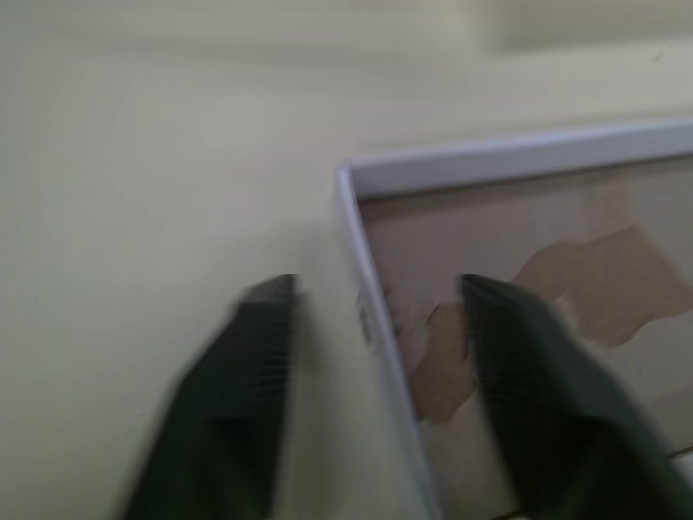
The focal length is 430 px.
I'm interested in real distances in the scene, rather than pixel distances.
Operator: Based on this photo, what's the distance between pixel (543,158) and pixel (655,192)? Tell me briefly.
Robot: About 1.9 in.
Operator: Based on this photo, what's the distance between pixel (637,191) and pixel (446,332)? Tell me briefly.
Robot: About 3.6 in.
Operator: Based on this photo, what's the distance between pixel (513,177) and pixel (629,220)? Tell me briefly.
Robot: About 1.7 in.
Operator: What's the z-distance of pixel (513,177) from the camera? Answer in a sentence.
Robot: That's 5.0 in.
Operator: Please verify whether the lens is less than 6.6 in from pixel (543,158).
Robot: Yes
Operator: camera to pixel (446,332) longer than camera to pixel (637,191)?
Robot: No
